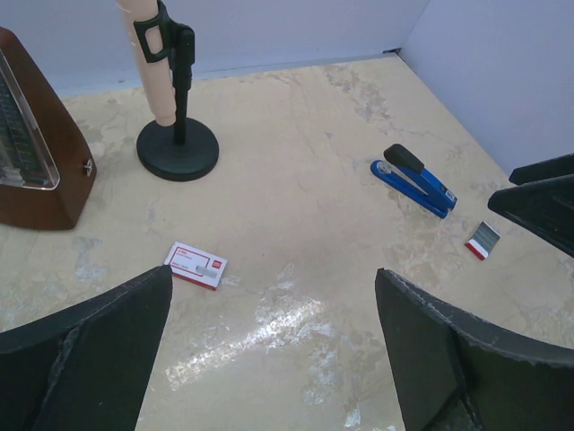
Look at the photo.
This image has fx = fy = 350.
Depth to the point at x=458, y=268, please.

About 21.5 inches.

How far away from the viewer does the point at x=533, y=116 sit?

Approximately 26.4 inches.

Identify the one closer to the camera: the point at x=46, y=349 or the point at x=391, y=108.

The point at x=46, y=349 is closer.

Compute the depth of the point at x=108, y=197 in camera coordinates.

It's 17.5 inches away.

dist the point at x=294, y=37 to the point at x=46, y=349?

Roughly 28.3 inches.

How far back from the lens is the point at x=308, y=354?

16.3 inches, roughly.

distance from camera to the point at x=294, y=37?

Maybe 26.7 inches.

